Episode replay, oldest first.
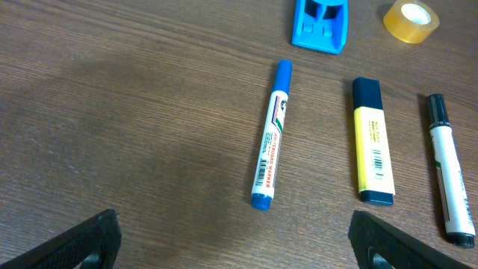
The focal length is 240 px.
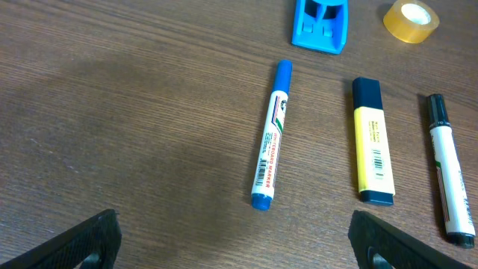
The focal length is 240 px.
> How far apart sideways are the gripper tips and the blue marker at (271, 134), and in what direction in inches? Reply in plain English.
To be in line with the blue marker at (271, 134), the fingertips should slide 1.0 in to the right.
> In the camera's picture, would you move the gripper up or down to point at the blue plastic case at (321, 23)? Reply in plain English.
For the fingers to point right at the blue plastic case at (321, 23), the wrist-cam view says move up.
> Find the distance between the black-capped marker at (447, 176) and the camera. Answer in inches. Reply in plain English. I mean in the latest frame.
Looking through the camera, the black-capped marker at (447, 176) is about 7.7 in away.
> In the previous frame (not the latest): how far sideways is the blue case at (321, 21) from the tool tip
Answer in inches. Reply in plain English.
Compared with the fingertips, the blue case at (321, 21) sits off to the side by 3.7 in to the right.
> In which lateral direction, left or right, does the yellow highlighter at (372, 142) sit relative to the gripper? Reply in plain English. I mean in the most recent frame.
To center on the yellow highlighter at (372, 142), the arm must translate right.
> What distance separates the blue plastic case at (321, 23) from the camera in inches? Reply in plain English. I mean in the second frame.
The range from the camera to the blue plastic case at (321, 23) is 10.6 in.
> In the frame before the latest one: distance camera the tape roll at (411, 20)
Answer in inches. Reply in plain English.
Seen from the camera, the tape roll at (411, 20) lies at a depth of 10.7 in.
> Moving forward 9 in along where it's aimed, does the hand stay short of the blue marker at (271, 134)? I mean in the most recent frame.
no
